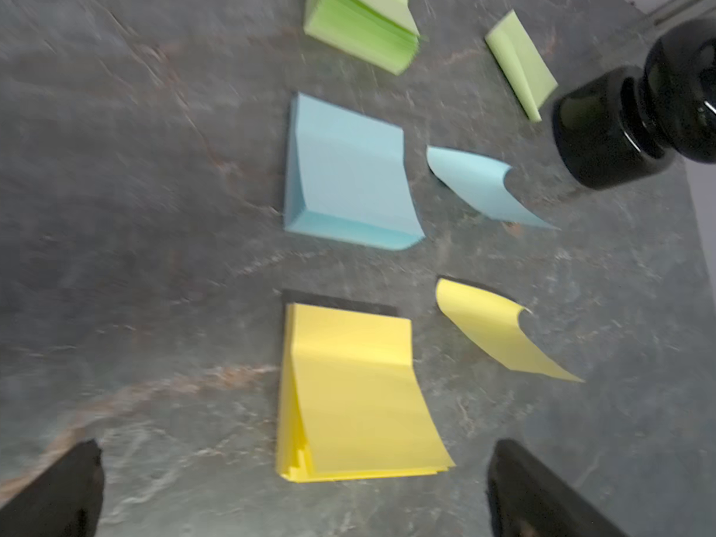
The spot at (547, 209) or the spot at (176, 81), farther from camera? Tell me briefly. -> the spot at (547, 209)
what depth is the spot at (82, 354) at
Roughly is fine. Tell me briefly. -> 16 centimeters, roughly.
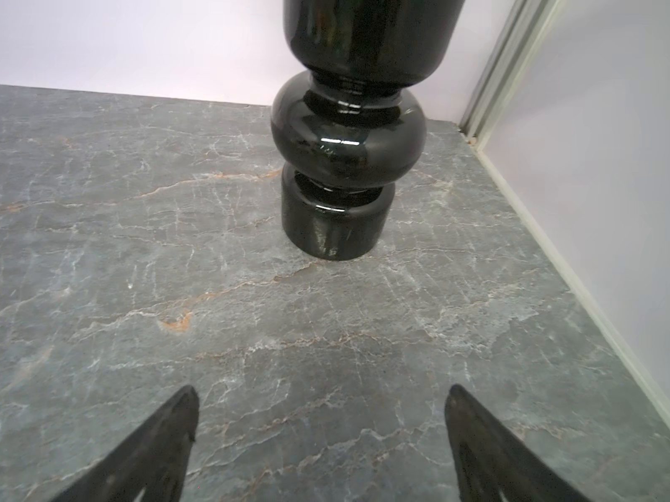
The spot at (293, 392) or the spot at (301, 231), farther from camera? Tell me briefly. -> the spot at (301, 231)
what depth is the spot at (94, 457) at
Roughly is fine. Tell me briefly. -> 13 centimeters, roughly.
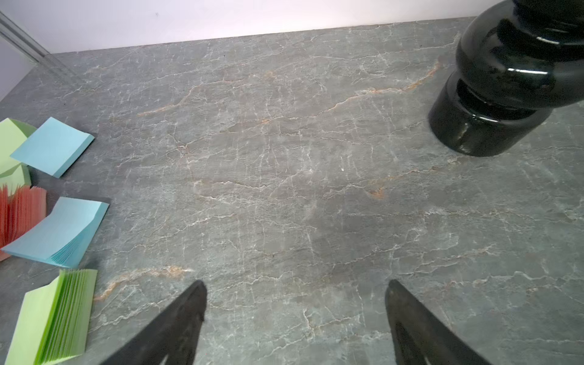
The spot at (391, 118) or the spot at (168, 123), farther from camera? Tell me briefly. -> the spot at (168, 123)
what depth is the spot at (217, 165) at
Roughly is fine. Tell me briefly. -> 28 centimeters, roughly.
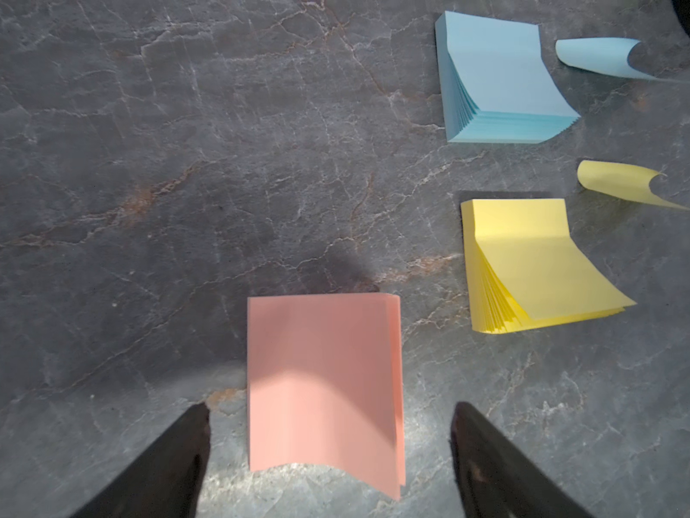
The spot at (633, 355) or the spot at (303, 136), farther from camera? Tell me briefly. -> the spot at (633, 355)
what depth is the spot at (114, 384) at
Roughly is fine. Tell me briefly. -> 13 centimeters, roughly.
